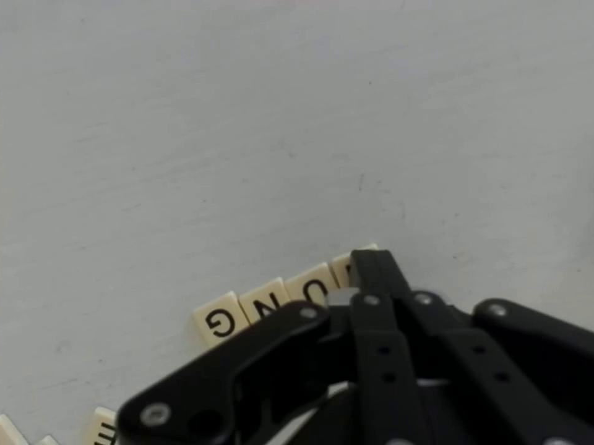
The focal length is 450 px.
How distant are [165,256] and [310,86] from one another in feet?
0.289

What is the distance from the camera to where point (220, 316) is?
184 mm

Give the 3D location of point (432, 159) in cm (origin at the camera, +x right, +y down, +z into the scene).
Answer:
(5.2, -2.4, 17.4)

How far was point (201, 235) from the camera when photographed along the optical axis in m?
0.181

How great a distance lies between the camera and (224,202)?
0.586 ft

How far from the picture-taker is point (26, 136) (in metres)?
0.177

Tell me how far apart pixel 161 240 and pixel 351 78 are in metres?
0.097

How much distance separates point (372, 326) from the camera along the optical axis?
11.3 centimetres

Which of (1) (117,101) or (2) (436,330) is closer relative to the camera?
(2) (436,330)

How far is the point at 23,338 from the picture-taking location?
0.188 m

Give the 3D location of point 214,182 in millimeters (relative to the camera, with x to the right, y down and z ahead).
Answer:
(-32, -16, 178)

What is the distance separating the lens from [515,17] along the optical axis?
0.166 metres

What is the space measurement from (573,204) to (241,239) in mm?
128

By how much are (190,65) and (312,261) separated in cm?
8.9

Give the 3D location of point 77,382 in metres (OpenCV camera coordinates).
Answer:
(-0.093, 0.068, 0.190)

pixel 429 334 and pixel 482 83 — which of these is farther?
pixel 482 83

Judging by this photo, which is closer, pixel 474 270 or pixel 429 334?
pixel 429 334

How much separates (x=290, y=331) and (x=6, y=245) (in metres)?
0.138

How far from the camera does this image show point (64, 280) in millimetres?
184

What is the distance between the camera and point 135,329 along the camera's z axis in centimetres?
18.6

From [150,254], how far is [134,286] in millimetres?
15
